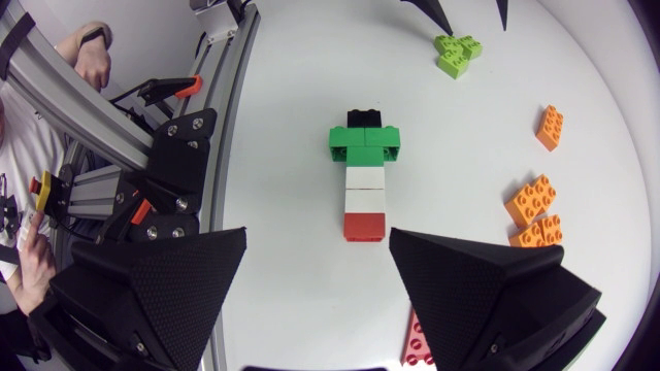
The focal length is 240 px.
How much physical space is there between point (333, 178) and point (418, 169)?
3.29 inches

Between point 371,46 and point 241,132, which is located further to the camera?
point 371,46

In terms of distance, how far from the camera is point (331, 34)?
31.7 centimetres

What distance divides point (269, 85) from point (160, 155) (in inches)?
6.94

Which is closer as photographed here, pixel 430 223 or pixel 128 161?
pixel 128 161

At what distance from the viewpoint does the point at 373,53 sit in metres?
0.286

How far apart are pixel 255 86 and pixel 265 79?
1.6 centimetres

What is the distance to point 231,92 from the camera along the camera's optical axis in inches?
10.77

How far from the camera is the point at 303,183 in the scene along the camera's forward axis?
229 mm

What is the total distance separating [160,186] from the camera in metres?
0.166

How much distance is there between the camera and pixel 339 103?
0.852 feet

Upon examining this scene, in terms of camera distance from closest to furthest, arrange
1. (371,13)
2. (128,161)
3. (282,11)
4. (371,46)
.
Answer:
(128,161), (371,46), (371,13), (282,11)

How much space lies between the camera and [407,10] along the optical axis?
325 millimetres

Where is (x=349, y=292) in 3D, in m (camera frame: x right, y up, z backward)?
(0.024, -0.102, -0.183)

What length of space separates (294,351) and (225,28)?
437 millimetres

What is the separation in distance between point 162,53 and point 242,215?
1246mm

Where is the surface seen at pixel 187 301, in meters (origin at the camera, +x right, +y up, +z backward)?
(-0.043, -0.041, -0.058)

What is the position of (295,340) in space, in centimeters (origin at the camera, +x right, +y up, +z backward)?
(-2.3, -15.0, -17.2)

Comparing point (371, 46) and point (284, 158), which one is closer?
point (284, 158)

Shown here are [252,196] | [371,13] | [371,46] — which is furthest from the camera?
[371,13]

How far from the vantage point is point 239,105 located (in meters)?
0.286

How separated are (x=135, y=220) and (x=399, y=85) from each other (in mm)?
336

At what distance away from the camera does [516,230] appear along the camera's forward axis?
17.2 centimetres
